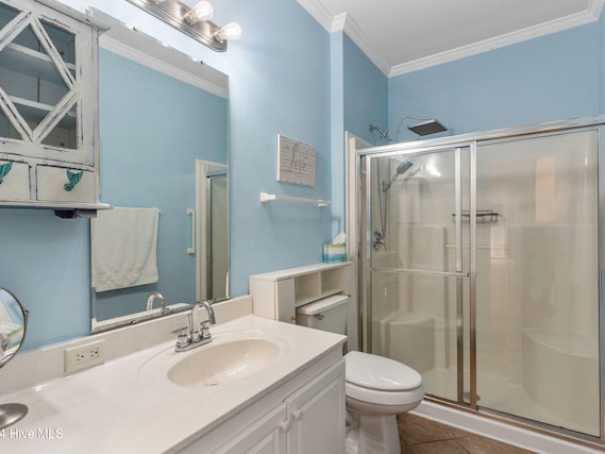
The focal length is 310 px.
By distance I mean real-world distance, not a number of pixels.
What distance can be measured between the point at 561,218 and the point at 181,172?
2.27 metres

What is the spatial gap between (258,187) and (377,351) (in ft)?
5.45

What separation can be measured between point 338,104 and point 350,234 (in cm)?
98

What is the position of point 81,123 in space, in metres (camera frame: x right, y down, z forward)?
(-0.67, -0.31, 0.97)

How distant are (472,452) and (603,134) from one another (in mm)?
1936

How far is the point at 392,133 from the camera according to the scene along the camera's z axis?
3084 mm

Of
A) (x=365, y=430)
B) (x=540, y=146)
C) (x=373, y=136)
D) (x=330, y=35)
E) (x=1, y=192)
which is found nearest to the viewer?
(x=1, y=192)

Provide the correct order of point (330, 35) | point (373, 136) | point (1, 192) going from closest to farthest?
1. point (1, 192)
2. point (330, 35)
3. point (373, 136)

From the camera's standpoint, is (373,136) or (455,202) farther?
(373,136)

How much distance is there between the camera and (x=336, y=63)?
2361 mm

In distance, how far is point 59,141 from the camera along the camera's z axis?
36.3 inches

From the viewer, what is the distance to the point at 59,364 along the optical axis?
0.95 meters

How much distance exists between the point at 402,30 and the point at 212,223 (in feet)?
7.16

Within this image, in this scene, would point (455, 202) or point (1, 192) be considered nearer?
point (1, 192)

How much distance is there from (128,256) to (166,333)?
33 cm

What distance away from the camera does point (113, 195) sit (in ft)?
3.70

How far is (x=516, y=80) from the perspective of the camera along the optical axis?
2525 mm

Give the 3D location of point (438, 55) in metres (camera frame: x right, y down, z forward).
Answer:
(1.22, -1.53, 2.80)

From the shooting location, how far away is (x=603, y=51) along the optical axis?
211 cm

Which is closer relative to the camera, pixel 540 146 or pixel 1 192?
pixel 1 192

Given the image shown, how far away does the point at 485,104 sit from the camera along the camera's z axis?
2.65 meters

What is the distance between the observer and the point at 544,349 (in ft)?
6.80

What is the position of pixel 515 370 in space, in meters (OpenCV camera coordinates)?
(1.47, 0.99, 2.15)
